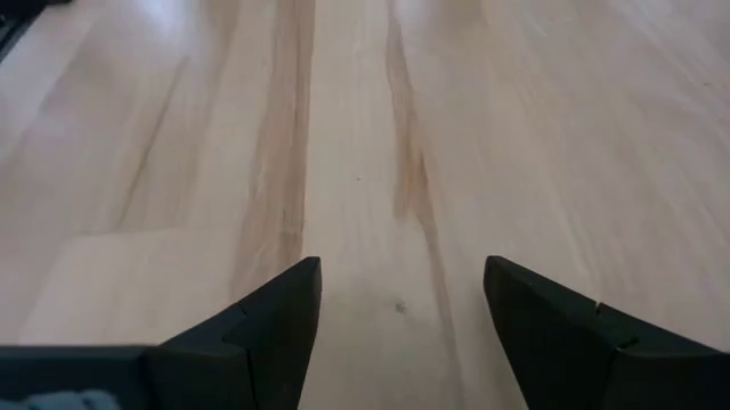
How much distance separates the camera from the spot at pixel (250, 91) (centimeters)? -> 17.8 cm
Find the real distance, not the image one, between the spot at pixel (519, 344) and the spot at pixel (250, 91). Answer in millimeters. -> 157 mm
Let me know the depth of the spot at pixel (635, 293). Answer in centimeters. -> 11.1 cm
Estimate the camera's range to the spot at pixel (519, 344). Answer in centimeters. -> 8.6 cm
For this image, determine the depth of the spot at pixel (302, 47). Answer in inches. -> 7.7 in
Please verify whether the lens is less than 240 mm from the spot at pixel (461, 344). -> yes
